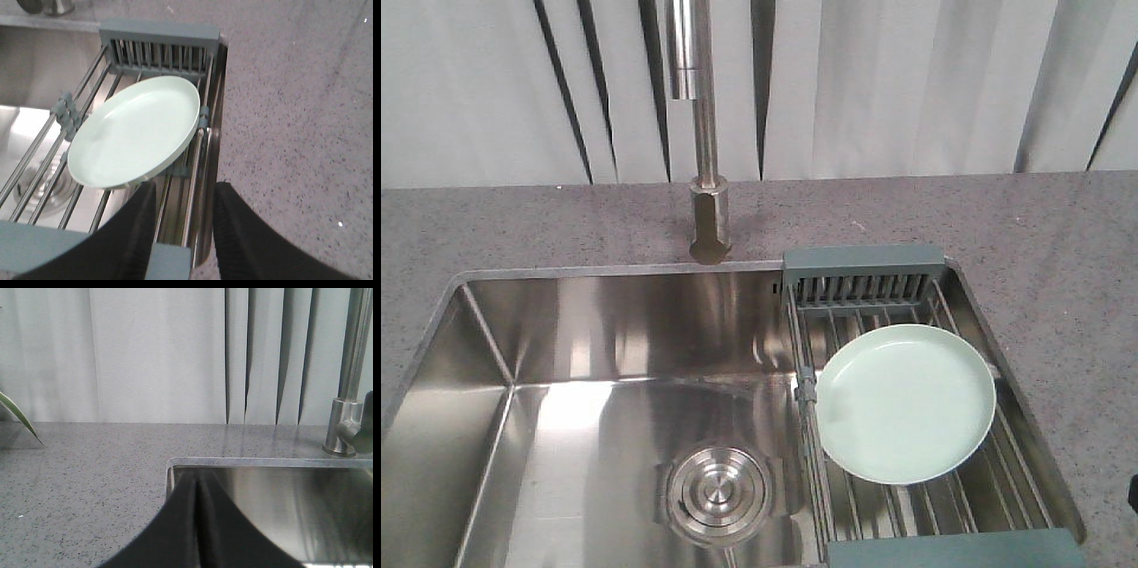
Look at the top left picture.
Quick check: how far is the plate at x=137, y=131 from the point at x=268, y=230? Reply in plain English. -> Around 12 inches, point to point.
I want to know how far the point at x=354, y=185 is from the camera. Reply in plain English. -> About 10 inches from the camera.
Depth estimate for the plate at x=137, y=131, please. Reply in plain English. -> Somewhere near 15 inches.
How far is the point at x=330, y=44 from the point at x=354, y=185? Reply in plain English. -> I get 9 inches.
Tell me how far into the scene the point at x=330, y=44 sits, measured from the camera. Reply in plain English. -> It's about 16 inches away.
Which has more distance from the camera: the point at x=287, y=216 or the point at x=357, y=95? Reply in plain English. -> That's the point at x=357, y=95.
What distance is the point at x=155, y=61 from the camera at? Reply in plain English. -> It's roughly 19 inches from the lens.
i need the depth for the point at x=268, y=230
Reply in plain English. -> 3 inches or so.
